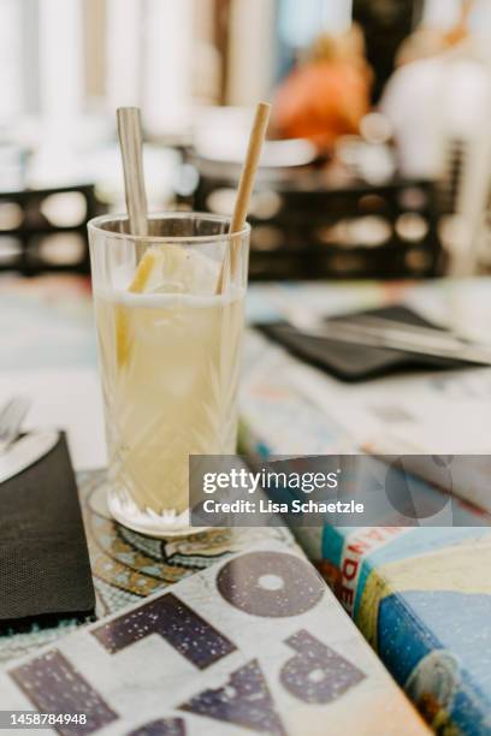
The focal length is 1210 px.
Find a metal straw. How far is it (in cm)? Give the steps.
Pixel: (132, 167)
Endpoints: (128, 107), (140, 235)
Apparent span = √((140 - 128)² + (235 - 107)²) = 129 px
True span ≈ 6.1 cm
Distance = focal length × true span / apparent span = 1210 × 6.1 / 129 = 57.2 cm
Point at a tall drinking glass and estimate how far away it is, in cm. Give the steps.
Pixel: (167, 357)
Endpoints: (155, 535), (175, 213)
Apparent span = √((175 - 155)² + (535 - 213)²) = 323 px
True span ≈ 15.6 cm
Distance = focal length × true span / apparent span = 1210 × 15.6 / 323 = 58.4 cm
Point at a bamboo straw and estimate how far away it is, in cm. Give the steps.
Pixel: (246, 187)
Endpoints: (222, 292), (265, 102)
Apparent span = √((265 - 222)² + (292 - 102)²) = 195 px
True span ≈ 9.0 cm
Distance = focal length × true span / apparent span = 1210 × 9.0 / 195 = 55.8 cm
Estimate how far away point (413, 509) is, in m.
0.60
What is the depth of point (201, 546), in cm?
57.0
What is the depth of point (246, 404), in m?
0.72
